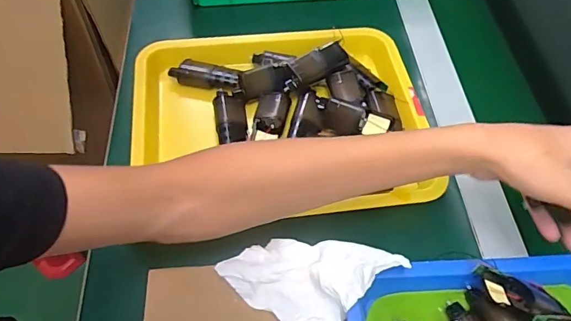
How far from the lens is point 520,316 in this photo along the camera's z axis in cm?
38.7

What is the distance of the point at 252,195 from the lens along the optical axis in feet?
1.131

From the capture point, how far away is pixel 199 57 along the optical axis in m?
0.565

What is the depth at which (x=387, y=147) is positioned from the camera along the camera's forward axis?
0.337 m

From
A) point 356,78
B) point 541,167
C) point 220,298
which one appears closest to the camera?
point 541,167

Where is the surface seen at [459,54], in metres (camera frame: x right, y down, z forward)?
(0.592, -0.360, 1.507)

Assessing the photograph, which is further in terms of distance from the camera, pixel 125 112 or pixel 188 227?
pixel 125 112

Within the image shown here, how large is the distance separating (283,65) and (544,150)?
0.313 meters

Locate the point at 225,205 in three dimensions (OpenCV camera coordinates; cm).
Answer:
(-4.7, 3.5, 34.3)

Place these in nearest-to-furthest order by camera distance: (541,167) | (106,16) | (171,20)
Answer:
1. (541,167)
2. (171,20)
3. (106,16)

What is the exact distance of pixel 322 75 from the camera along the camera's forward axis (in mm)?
540

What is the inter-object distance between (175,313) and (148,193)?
0.141m

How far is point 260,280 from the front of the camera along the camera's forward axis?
0.411 meters

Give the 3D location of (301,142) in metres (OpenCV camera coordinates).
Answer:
(0.013, -0.014, 0.354)

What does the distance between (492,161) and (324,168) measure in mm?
123

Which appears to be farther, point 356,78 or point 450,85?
point 450,85

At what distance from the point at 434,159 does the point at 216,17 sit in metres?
0.458

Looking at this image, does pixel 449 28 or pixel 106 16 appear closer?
pixel 106 16

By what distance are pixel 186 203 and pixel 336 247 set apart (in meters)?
0.155

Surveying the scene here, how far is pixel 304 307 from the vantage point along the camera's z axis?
407mm

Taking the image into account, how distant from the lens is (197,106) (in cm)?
56.1

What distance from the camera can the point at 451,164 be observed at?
0.339 meters

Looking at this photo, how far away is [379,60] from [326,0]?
5.87 inches
